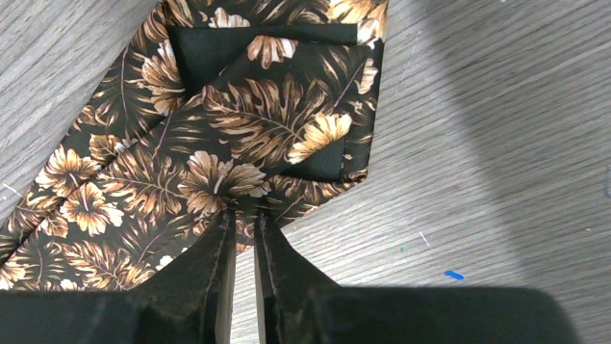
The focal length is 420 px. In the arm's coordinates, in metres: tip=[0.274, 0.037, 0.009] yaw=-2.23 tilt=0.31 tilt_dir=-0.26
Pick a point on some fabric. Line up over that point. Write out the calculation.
Fabric: at (225, 120)
Going straight down, the gripper lands at: (242, 220)
Gap right in the image ≈ -0.004 m
Gap up in the image ≈ 0.043 m
Image right, in the arm's axes = (cos(yaw), sin(yaw)) = (cos(-2.23), sin(-2.23)) = (-0.612, -0.790)
Image up, in the arm's axes = (-sin(yaw), cos(yaw)) = (0.790, -0.612)
Move = gap right · image right + gap up · image up = -0.004 · (-0.612, -0.790) + 0.043 · (0.790, -0.612) = (0.036, -0.023) m
New position = tip + move = (0.274, 0.037) + (0.036, -0.023) = (0.310, 0.014) m
Length of the move = √(0.036² + (-0.023)²) = 0.043 m
Lined up before moving (within 0.02 m)? 0.043 ≥ 0.02, so no
